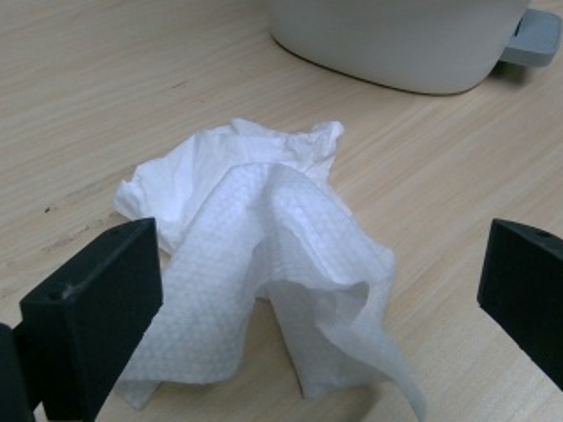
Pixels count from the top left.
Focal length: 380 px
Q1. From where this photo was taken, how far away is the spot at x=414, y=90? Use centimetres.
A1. ~26.1 cm

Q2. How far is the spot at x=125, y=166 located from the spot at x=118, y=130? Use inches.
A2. ~1.3 in

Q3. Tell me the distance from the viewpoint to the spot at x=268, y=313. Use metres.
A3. ~0.163 m

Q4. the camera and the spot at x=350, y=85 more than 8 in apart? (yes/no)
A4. yes

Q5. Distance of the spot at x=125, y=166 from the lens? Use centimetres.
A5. ~21.5 cm

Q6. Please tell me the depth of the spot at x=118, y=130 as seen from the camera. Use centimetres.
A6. ~23.5 cm

